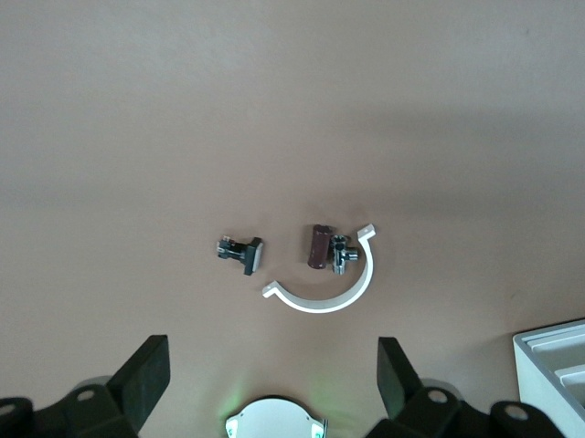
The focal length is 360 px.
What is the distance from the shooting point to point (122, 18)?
424 millimetres

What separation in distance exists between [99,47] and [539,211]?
638mm

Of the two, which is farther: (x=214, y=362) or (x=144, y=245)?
(x=214, y=362)

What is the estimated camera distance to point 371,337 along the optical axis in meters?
0.606

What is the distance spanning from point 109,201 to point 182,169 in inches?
4.89

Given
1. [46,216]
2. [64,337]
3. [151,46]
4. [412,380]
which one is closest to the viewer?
[412,380]

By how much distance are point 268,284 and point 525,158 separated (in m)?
0.414

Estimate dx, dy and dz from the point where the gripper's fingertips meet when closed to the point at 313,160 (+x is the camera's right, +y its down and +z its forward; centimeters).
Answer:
(3.5, -14.9, 32.4)

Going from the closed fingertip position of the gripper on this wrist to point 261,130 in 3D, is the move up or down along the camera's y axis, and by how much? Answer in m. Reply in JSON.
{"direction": "up", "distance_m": 0.186}

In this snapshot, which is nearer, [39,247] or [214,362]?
[39,247]

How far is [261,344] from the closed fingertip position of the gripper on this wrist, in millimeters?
478

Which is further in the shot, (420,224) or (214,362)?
(214,362)

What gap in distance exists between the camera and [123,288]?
0.576 meters

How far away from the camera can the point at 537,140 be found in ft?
1.550

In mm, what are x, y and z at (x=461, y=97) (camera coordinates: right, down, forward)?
(213, -162, 453)

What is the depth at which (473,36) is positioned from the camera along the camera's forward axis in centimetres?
42.5

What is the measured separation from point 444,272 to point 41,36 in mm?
640

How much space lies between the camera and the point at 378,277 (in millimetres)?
560

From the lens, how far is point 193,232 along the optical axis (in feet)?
1.752

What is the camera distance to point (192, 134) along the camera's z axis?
0.478m

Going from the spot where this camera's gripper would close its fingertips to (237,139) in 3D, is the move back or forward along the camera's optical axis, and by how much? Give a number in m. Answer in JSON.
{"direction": "forward", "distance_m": 0.315}

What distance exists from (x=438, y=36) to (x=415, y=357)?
1.660 feet

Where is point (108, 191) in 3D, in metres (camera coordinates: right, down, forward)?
(-0.271, -0.046, 0.510)

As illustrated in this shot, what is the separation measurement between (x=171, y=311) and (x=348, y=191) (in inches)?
13.94

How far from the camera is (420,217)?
520mm

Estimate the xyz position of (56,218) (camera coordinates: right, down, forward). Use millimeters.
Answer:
(-360, -7, 528)

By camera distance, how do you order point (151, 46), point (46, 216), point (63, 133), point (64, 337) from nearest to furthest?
1. point (151, 46)
2. point (63, 133)
3. point (46, 216)
4. point (64, 337)
